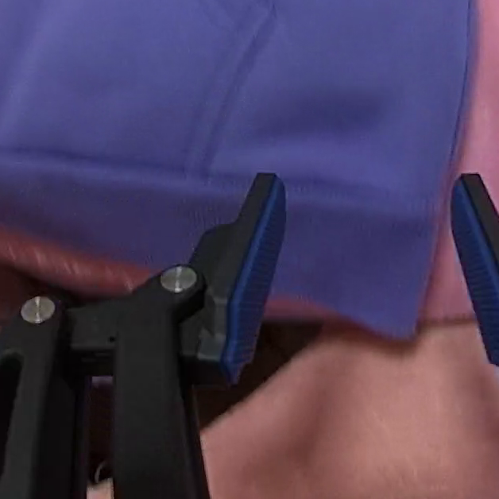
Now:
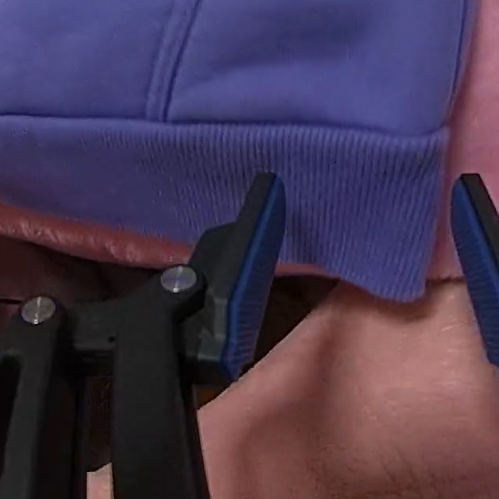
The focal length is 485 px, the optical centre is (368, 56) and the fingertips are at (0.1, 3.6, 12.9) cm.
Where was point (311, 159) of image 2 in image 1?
[331, 219]
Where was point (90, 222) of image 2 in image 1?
[112, 259]
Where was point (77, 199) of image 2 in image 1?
[105, 239]
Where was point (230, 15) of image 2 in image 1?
[265, 94]
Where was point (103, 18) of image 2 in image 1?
[146, 81]
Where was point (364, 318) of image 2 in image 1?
[361, 353]
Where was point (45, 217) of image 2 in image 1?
[64, 250]
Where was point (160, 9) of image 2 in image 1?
[200, 80]
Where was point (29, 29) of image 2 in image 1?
[69, 81]
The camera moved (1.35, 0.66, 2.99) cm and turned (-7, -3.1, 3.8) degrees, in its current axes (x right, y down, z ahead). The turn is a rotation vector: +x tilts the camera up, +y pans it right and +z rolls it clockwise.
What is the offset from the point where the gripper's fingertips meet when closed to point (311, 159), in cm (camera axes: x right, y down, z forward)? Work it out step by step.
Match in image 1: (331, 219)
Lens distortion: small
With the camera's turn undone = (331, 219) rotated by (7, 3.1, -3.8) degrees = (367, 156)
Disparity in x = 367 - 311 = 56 px
Pixels from centre = 367 - 368 = -1 px
Depth = (focal length × move right - pixels from centre × move ahead) / disparity = (485 × 1.35 - (-1) × 2.99) / 56 = (654.75 - (-2.99)) / 56 = 657.74 / 56 = 11.7 cm
Right of the camera = (x - centre x) × depth / focal length = (311 - 368) × 11.7 / 485 = -1.4 cm
Down from the camera = (y - centre y) × depth / focal length = (159 - 56) × 11.7 / 485 = 2.5 cm
Offset = (right, down, depth) - fingertips = (-1.4, 2.5, 11.7) - (0.1, 3.6, 12.9) = (-1.5, -1.1, -1.2) cm
Between the fingers? maybe
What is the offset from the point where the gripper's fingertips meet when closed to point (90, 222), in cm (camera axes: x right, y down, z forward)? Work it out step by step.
Match in image 1: (112, 259)
Lens distortion: too large to triangulate
Estimated depth ≈ 14.7 cm
Right of the camera ≈ -10.1 cm
Down from the camera ≈ 6.0 cm
Offset = (right, down, depth) - fingertips = (-10.1, 6.0, 14.7) - (0.1, 3.6, 12.9) = (-10.2, 2.4, 1.8) cm
Between the fingers? no
